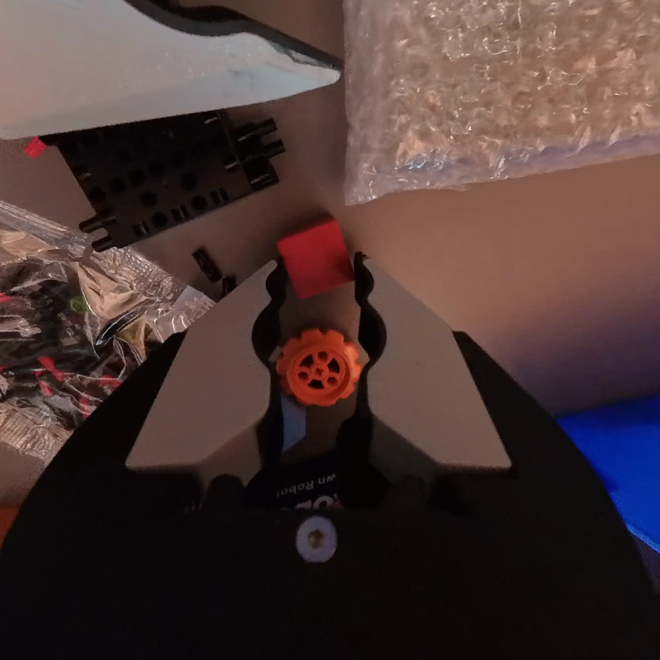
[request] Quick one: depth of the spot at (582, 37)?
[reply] 11 centimeters.
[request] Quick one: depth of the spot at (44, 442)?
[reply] 18 centimeters.
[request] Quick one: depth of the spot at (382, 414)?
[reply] 7 centimeters.
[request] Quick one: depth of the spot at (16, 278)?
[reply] 14 centimeters.
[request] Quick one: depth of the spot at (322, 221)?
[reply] 14 centimeters.
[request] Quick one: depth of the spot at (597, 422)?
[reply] 18 centimeters.
